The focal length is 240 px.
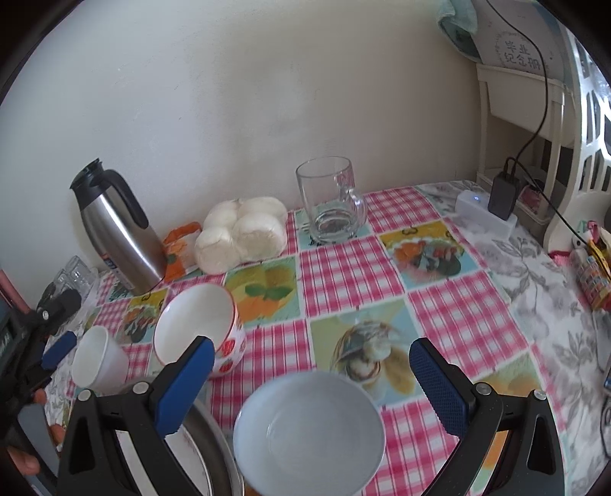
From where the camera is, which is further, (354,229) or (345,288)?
(354,229)

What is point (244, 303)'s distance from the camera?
31.1 cm

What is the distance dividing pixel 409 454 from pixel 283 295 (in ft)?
0.781

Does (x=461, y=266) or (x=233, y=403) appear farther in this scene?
(x=461, y=266)

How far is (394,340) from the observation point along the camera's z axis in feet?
0.752

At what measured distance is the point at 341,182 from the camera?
29.0cm

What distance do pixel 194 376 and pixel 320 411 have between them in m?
0.130

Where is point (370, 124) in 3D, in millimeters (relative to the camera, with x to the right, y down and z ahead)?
(119, -284, 385)

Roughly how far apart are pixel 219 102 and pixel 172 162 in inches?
6.21

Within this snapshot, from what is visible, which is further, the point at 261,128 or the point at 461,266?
the point at 261,128

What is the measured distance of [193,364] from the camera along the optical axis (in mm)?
82

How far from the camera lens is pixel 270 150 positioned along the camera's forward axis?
409 mm

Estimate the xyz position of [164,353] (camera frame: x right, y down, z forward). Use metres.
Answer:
(-0.162, 0.095, 0.214)

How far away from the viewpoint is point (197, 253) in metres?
0.329

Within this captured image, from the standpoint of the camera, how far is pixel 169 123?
1.086ft

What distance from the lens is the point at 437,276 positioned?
0.268 m

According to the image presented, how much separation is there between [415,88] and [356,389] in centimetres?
51.2
